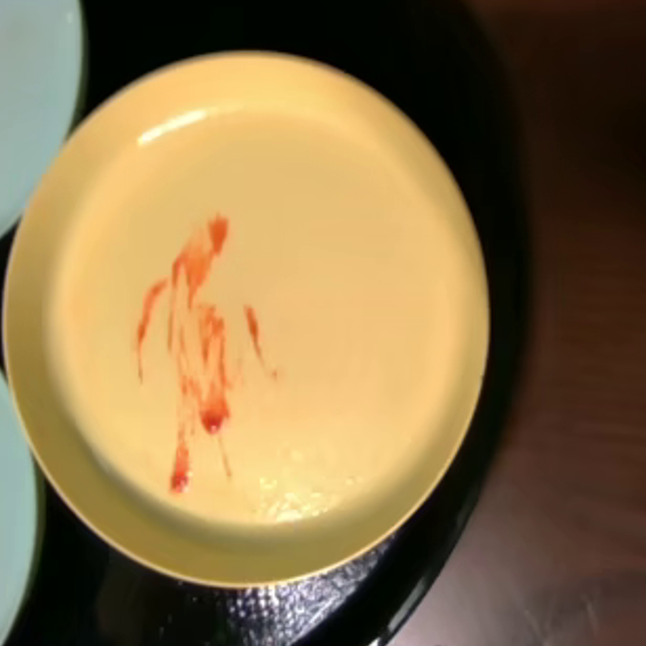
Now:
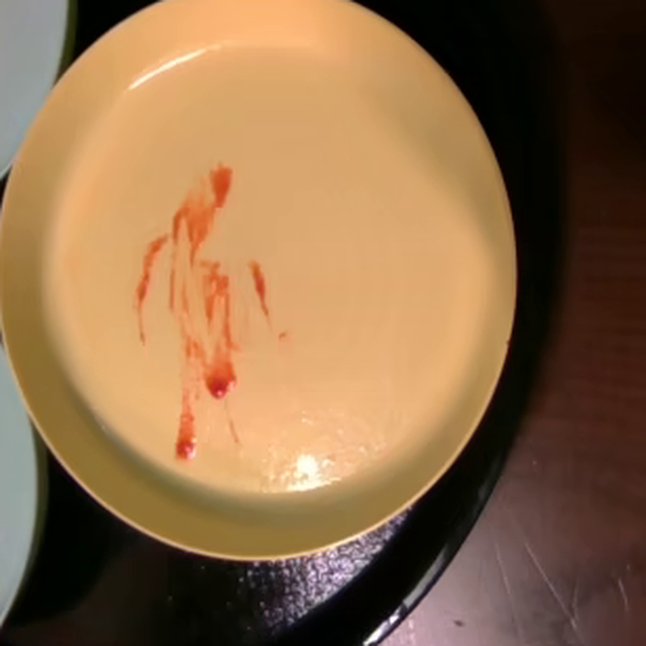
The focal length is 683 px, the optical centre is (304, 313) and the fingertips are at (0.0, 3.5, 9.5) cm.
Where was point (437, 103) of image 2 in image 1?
[420, 164]
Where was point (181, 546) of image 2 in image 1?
[176, 575]
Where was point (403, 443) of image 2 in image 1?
[386, 475]
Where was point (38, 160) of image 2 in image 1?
[47, 210]
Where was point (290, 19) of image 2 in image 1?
[284, 86]
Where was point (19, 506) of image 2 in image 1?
[18, 538]
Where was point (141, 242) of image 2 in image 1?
[142, 286]
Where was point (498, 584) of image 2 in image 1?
[475, 610]
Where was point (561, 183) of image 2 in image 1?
[529, 237]
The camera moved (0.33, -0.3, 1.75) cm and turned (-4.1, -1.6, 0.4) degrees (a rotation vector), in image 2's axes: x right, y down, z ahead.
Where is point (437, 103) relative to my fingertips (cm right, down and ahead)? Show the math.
In image 1: (420, 164)
Lens distortion: small
Corrected for the turn = (420, 164) rotated by (4.1, 1.6, -0.4) degrees = (441, 110)
Shift in y = 110 - 103 = 7 px, too small to triangulate
Estimated depth: about 19.6 cm
Right of the camera = (x - centre x) * depth / focal length = (437 - 304) * 19.6 / 683 = 3.8 cm
Down from the camera = (y - centre y) * depth / focal length = (103 - 313) * 19.6 / 683 = -6.0 cm
From the fingertips = (right, down, depth) - fingertips = (3.8, -6.0, 19.6) - (0.0, 3.5, 9.5) = (3.8, -9.5, 10.1) cm
Is that point where the fingertips would close? no
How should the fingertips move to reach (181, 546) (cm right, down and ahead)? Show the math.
In image 1: (176, 575)
Lens distortion: small
Corrected for the turn = (176, 575) rotated by (4.1, 1.6, -0.4) degrees = (200, 520)
Shift in y = 520 - 546 = -26 px
Pixels from centre = 520 - 313 = 207 px
Depth = (focal length * move down - pixels from centre * move ahead) / shift = (683 * (-0.3) - 207 * 1.75) / (-26) = (-204.9 - 362.25) / (-26) = -567.15 / (-26) = 21.8 cm
Right of the camera = (x - centre x) * depth / focal length = (181 - 304) * 21.8 / 683 = -3.9 cm
Down from the camera = (y - centre y) * depth / focal length = (546 - 313) * 21.8 / 683 = 7.4 cm
From the fingertips = (right, down, depth) - fingertips = (-3.9, 7.4, 21.8) - (0.0, 3.5, 9.5) = (-3.9, 3.9, 12.3) cm
Is that point where the fingertips would close? no
